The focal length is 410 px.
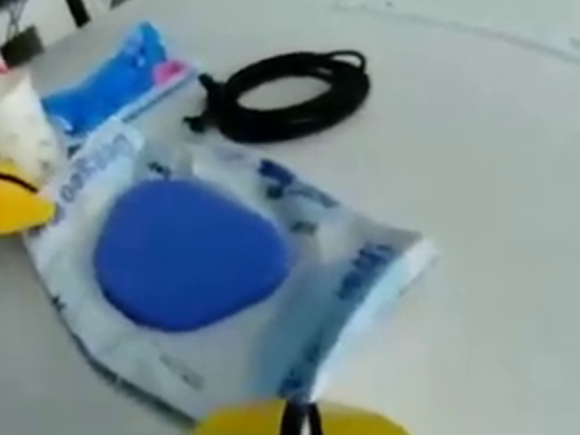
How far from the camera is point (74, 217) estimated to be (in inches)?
8.55

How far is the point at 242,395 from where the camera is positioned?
135 mm

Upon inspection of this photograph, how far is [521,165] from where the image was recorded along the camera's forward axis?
7.76 inches

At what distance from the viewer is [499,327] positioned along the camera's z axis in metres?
0.141

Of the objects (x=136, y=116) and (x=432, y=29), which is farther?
(x=432, y=29)

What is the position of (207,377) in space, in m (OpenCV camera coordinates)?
(-0.030, 0.059, 0.141)

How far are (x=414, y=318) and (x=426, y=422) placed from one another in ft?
0.139

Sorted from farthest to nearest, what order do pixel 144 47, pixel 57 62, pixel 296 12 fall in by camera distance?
1. pixel 57 62
2. pixel 296 12
3. pixel 144 47

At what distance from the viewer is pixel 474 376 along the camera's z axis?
13.1 centimetres

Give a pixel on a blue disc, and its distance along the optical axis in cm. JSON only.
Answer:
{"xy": [194, 263], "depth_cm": 17.7}

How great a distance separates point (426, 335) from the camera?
0.481ft

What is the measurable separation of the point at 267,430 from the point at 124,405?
89mm

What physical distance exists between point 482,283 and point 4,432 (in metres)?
0.228

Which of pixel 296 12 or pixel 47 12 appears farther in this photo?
pixel 47 12

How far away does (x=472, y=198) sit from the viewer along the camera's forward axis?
0.188m

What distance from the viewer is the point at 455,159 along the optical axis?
0.682 ft

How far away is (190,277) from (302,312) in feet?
0.172

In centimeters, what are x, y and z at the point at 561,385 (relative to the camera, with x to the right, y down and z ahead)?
(10.1, 6.2, 11.9)
